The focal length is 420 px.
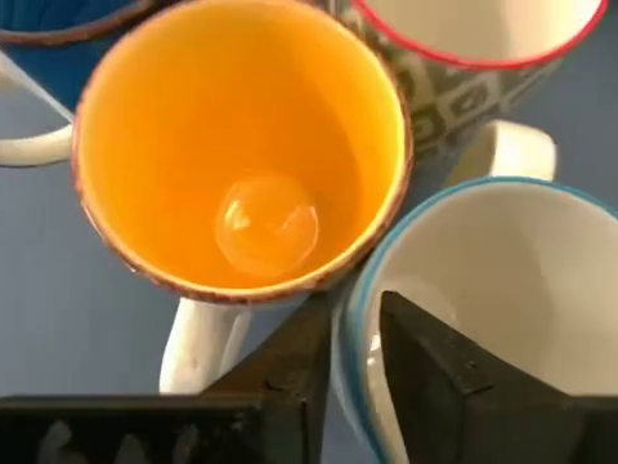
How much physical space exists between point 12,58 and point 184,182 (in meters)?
0.057

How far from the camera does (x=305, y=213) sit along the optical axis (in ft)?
0.528

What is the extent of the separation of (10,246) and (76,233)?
3.1 centimetres

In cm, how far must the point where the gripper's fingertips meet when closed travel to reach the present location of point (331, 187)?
5.4

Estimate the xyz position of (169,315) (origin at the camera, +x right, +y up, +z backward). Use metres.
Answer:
(-0.065, -0.039, -0.195)

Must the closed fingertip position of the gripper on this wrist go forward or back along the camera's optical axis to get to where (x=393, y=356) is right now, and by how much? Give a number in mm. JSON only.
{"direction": "back", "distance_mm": 22}

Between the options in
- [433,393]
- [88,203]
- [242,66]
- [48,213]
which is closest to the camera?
[433,393]

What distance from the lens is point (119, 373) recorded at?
0.189 m

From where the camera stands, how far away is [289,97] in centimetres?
13.4

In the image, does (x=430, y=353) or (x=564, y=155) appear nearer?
(x=430, y=353)

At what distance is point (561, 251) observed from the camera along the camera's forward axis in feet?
0.385

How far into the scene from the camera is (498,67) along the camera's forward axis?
0.362ft

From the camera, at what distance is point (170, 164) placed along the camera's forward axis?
0.132 meters

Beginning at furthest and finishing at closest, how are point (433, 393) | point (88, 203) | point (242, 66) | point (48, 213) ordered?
1. point (48, 213)
2. point (242, 66)
3. point (88, 203)
4. point (433, 393)

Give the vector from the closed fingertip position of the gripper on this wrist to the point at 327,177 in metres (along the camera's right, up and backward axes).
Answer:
(-0.006, 0.040, -0.039)

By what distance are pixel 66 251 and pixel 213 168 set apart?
105 millimetres

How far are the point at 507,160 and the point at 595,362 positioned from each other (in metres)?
0.063

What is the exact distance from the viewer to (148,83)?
116 mm

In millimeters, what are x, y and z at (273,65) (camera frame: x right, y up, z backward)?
(-11, 50, -126)

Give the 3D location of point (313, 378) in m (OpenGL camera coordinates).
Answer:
(0.001, -0.023, -0.066)

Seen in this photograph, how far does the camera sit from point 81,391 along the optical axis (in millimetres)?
187

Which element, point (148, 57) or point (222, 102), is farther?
point (222, 102)

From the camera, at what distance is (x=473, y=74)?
0.370 feet

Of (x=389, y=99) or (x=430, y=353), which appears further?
(x=389, y=99)

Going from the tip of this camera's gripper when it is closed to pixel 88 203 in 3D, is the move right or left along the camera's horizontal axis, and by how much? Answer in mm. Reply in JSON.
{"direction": "left", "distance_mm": 65}

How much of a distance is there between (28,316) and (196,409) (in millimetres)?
201

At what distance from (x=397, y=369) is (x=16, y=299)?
0.628 ft
